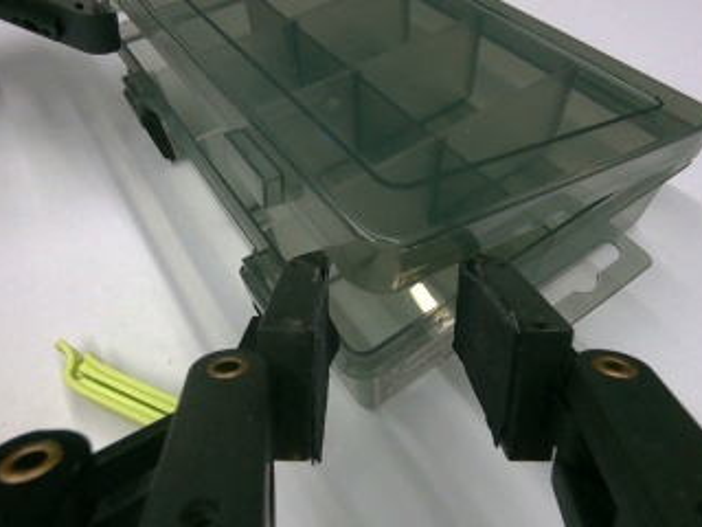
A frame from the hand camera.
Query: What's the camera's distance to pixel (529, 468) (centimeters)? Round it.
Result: 13 cm
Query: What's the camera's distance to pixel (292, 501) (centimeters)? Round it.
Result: 13 cm
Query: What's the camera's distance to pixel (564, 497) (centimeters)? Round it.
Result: 7 cm
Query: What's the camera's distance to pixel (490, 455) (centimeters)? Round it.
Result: 13 cm
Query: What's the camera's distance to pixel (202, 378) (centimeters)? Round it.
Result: 7 cm
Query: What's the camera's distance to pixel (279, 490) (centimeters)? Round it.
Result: 13 cm
